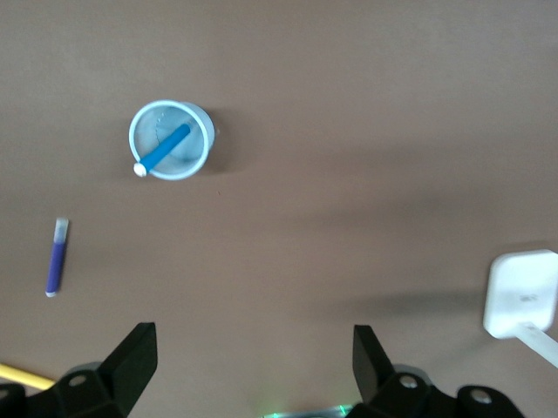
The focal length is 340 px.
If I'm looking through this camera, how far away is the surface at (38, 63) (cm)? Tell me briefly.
The depth at the surface at (38, 63) is 43.9 centimetres.

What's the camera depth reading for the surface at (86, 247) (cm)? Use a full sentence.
The range from the camera to the surface at (86, 247) is 52.3 centimetres.

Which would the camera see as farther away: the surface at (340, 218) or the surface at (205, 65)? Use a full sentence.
Between the surface at (340, 218) and the surface at (205, 65), the one lying at greater depth is the surface at (340, 218).

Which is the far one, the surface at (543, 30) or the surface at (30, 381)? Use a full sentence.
From the camera's viewpoint, the farther of the surface at (543, 30) and the surface at (30, 381) is the surface at (30, 381).

